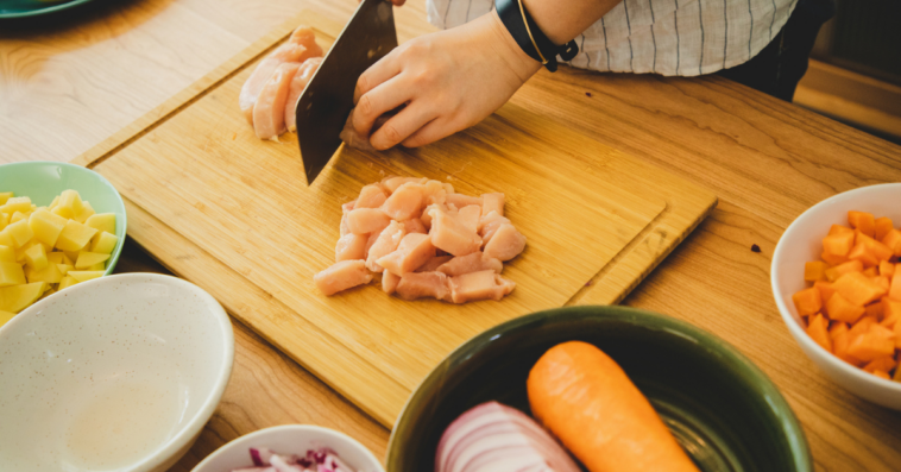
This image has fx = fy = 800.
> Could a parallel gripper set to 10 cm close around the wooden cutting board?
no
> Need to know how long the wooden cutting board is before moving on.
43.4 cm
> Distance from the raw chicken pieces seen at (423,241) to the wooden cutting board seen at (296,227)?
10.4 cm
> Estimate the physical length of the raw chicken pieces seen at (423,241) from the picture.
12.7 cm
